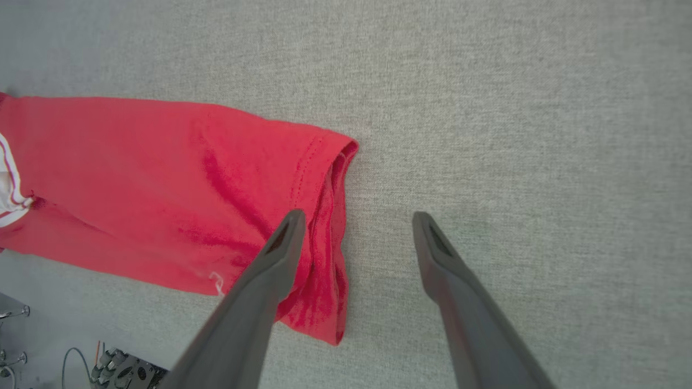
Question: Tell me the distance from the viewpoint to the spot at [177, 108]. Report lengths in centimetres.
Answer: 18.1 centimetres

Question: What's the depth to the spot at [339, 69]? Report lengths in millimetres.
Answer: 152 millimetres

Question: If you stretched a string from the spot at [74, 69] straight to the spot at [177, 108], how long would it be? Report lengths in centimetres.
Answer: 15.6 centimetres

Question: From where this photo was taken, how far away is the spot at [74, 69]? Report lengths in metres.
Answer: 0.236 metres

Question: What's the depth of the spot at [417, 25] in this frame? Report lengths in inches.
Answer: 5.5 inches

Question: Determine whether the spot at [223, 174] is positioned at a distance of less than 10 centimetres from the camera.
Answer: no

